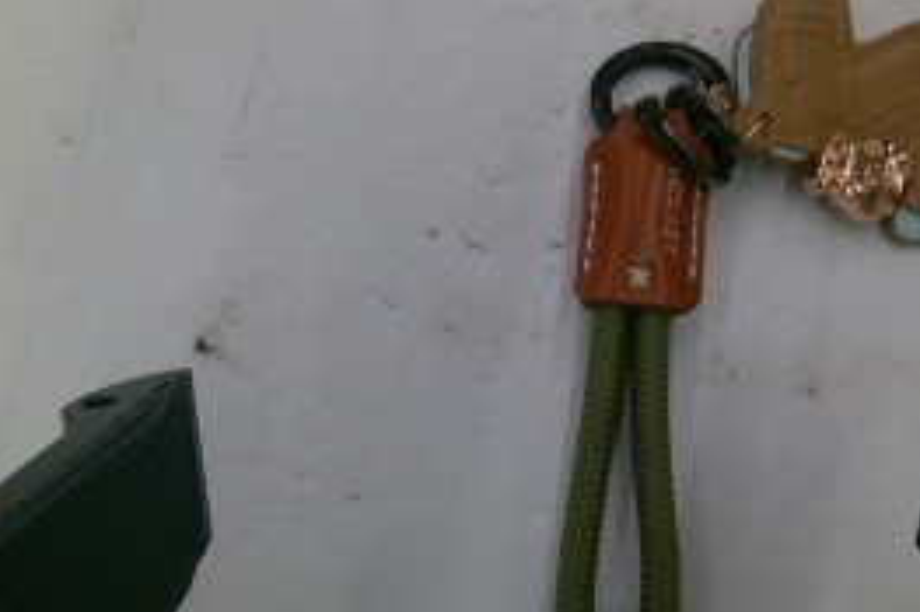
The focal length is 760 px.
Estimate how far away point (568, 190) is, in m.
0.15
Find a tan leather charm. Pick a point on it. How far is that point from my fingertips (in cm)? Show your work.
Where the fingertips would meet: at (555, 403), depth ≈ 11.2 cm
Tan leather charm: at (827, 89), depth ≈ 14.2 cm
Ahead = object depth - fingertip depth = 14.2 - 11.2 = 3.0 cm
Right of the fingertips ≈ 5.4 cm
Down from the fingertips ≈ -5.7 cm
Straight-line distance = √(ahead² + right² + down²) = √(3.0² + 5.4² + (-5.7)²) = 8.4 cm
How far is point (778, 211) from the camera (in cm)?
14.9
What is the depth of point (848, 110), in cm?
14.2
